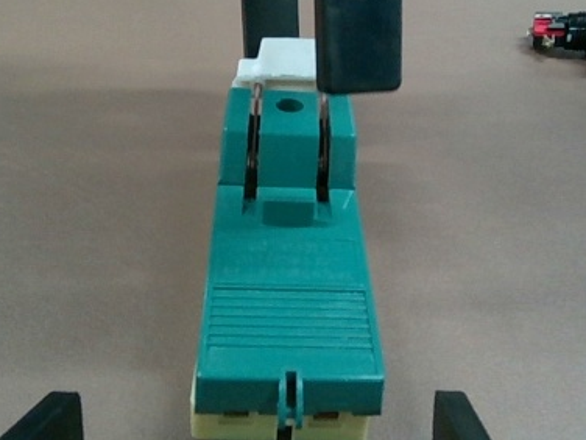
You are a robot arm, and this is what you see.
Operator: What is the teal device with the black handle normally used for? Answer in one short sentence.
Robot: It is a knife switch used to turn an electrical circuit on and off.
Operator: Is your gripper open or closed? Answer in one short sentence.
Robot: My gripper is open.
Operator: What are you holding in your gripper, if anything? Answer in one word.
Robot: Nothing
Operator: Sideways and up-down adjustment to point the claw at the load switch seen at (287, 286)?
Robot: right 8 millimetres; up 40 millimetres
